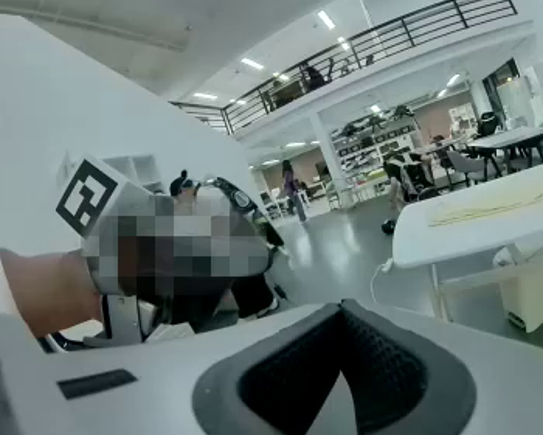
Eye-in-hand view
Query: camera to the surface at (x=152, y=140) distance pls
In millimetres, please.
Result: 2730 mm
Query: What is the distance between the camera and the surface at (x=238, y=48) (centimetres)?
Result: 615.6 cm
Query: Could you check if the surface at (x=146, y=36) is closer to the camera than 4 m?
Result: no
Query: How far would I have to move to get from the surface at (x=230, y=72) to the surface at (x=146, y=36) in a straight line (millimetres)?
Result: 3352 mm
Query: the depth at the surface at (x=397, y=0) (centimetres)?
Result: 352.2 cm
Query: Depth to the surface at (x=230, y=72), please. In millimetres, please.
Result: 7917 mm
